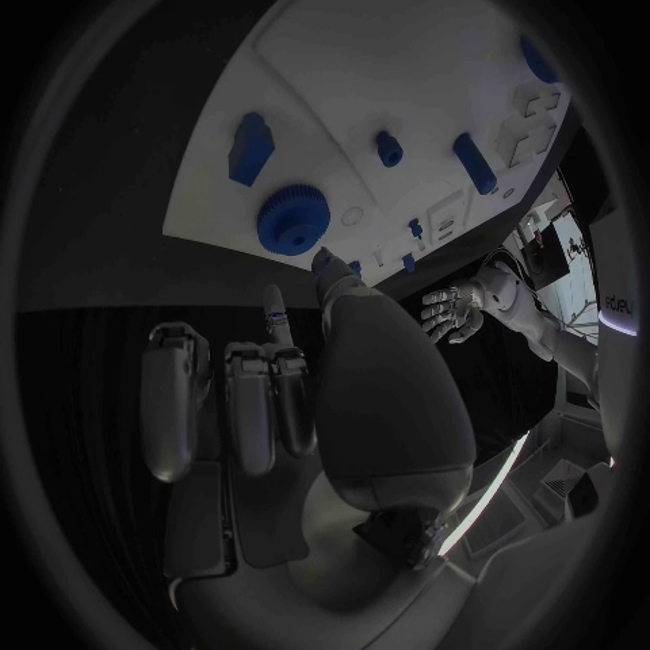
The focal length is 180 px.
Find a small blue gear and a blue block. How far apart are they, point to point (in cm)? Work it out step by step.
Small blue gear: at (290, 222), depth ≈ 12.3 cm
Blue block: at (253, 145), depth ≈ 5.9 cm
Difference across the image ≈ 0.6 cm
Depth difference = 12.3 - 5.9 = 6.4 cm
Distance = √(difference across the image² + depth difference²) = √(0.6² + 6.4²) = 6.4 cm
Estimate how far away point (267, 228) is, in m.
0.126
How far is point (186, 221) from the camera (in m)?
0.101
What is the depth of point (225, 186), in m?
0.094
